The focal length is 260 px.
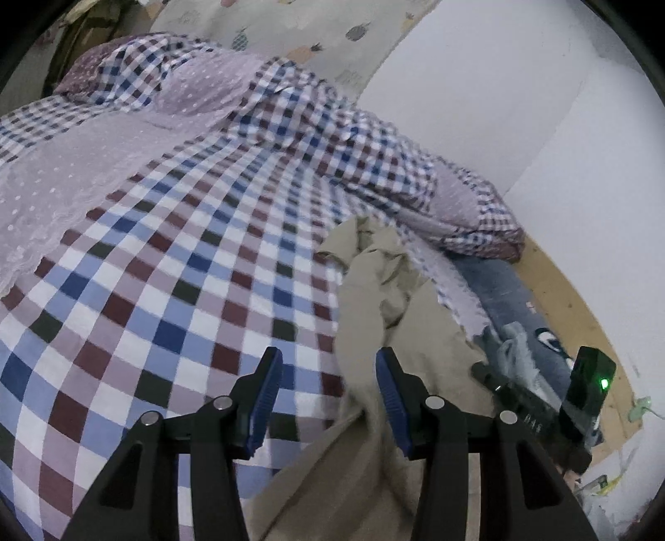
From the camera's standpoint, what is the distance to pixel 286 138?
1.877ft

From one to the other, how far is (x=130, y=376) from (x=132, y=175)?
0.290m

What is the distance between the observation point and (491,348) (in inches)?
18.88

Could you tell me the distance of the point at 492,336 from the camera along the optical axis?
0.491 m

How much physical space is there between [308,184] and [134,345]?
520 millimetres

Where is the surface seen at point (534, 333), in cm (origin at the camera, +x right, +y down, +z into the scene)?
(72.4, 15.3, 67.0)

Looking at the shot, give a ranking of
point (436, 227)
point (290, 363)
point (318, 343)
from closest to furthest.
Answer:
point (290, 363) < point (318, 343) < point (436, 227)

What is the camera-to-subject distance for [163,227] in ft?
0.783

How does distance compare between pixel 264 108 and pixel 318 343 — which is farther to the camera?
pixel 264 108

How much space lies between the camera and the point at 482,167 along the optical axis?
3.739 feet

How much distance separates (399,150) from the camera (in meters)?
0.677

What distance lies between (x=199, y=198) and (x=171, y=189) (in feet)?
0.144

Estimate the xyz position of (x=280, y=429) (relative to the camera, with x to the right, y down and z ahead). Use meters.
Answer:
(-0.036, 0.106, 0.172)

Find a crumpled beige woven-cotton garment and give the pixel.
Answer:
[386, 291]

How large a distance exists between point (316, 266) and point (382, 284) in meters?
0.095

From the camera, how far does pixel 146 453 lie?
0.048 meters

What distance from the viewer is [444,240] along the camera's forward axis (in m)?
0.879

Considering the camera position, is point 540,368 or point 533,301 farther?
point 533,301
